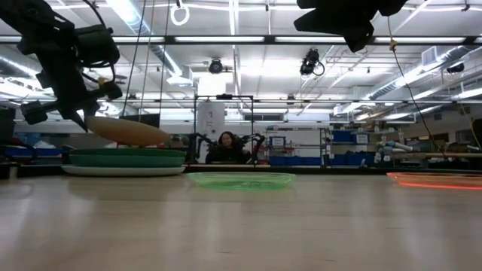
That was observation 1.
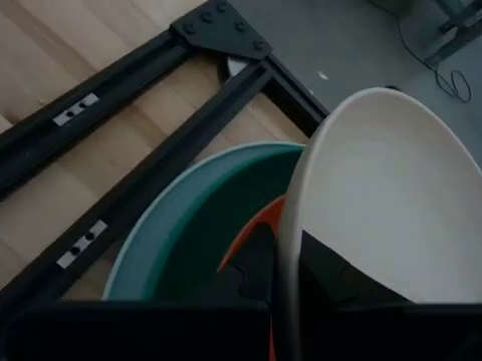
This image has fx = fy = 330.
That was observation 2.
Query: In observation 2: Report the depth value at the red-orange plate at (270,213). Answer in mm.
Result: I'd estimate 190 millimeters.
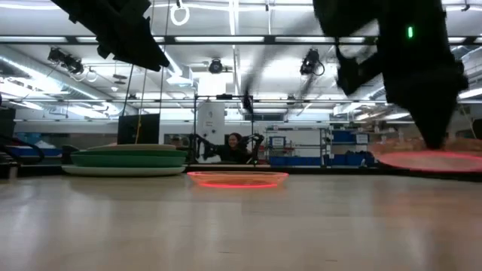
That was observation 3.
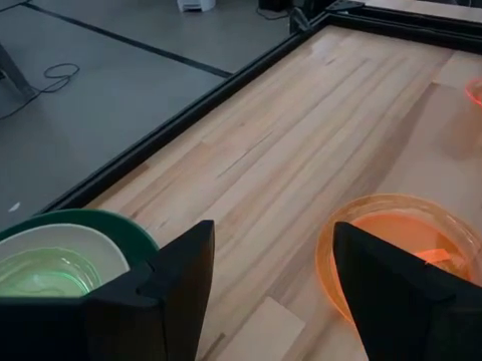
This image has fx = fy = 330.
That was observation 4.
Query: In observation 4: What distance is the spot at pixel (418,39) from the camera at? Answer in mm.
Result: Depth: 586 millimeters.
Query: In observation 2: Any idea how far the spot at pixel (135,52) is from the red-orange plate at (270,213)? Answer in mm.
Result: The distance is about 144 millimeters.
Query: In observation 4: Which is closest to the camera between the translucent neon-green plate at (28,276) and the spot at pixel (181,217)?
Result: I'd say the translucent neon-green plate at (28,276).
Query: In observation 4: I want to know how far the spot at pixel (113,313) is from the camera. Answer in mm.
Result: 42 millimeters, roughly.
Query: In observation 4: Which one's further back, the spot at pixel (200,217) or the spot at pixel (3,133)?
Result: It's the spot at pixel (3,133).
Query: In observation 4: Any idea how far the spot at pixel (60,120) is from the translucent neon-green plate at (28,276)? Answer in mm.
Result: About 2287 millimeters.
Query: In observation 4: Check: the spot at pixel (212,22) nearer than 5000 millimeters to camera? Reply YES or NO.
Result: YES
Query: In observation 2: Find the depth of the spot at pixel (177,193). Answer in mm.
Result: The camera is 197 millimeters from the spot at pixel (177,193).
